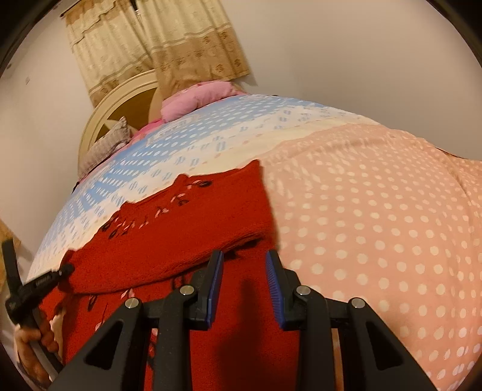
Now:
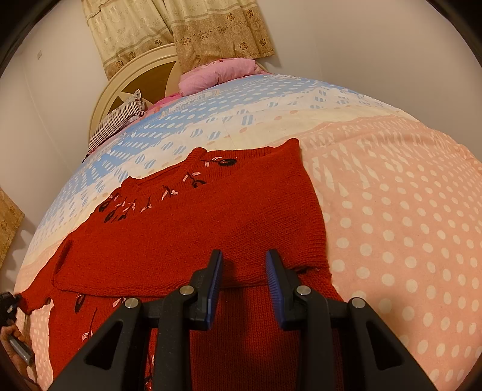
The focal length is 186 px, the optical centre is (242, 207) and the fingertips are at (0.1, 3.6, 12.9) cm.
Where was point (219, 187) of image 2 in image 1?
[199, 204]
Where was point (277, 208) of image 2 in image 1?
[244, 217]
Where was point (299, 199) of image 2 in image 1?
[260, 208]
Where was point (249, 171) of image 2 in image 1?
[221, 188]
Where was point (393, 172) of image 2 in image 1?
[335, 174]
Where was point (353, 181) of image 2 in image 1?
[299, 186]
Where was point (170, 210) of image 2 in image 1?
[163, 224]
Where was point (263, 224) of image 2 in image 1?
[235, 231]
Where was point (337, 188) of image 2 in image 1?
[285, 193]
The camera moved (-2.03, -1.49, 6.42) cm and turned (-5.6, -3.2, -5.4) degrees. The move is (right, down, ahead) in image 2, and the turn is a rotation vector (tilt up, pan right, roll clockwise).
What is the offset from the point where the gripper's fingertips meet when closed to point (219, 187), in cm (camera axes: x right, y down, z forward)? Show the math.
In image 1: (199, 204)
Lens distortion: small
With the camera's turn undone = (199, 204) rotated by (5.6, 3.2, 5.4) degrees = (211, 182)
Parallax in x = 211 − 219 = -8 px, too small to triangulate
Estimated depth ≈ 20.0 cm
Right of the camera = (x − centre x) × depth ÷ focal length = (219 − 242) × 20.0 ÷ 186 = -2.5 cm
Down from the camera = (y − centre y) × depth ÷ focal length = (187 − 207) × 20.0 ÷ 186 = -2.2 cm
From the fingertips = (right, down, depth) − fingertips = (-2.5, -2.2, 20.0) − (0.1, 3.6, 12.9) = (-2.6, -5.8, 7.1) cm
Between the fingers? no
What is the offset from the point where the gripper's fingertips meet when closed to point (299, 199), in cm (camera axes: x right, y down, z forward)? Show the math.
In image 1: (260, 208)
Lens distortion: too large to triangulate
Estimated depth ≈ 14.9 cm
Right of the camera ≈ 4.8 cm
Down from the camera ≈ -0.7 cm
From the fingertips = (right, down, depth) − fingertips = (4.8, -0.7, 14.9) − (0.1, 3.6, 12.9) = (4.7, -4.3, 2.0) cm
Between the fingers? no
